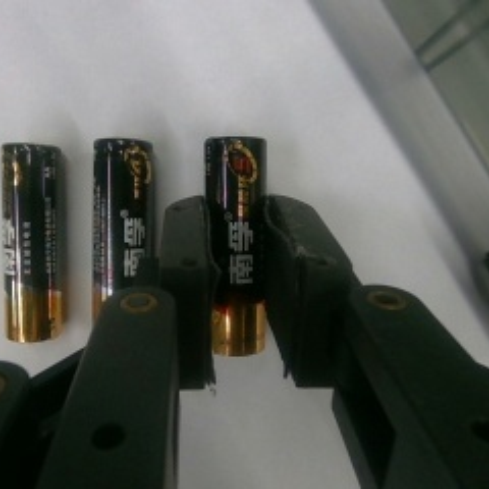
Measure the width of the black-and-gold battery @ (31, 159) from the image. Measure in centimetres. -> My estimate is 1.3 cm.
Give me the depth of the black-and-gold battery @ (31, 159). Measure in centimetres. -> Approximately 10.4 cm.
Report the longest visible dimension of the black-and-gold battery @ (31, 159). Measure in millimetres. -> It measures roughly 48 mm.
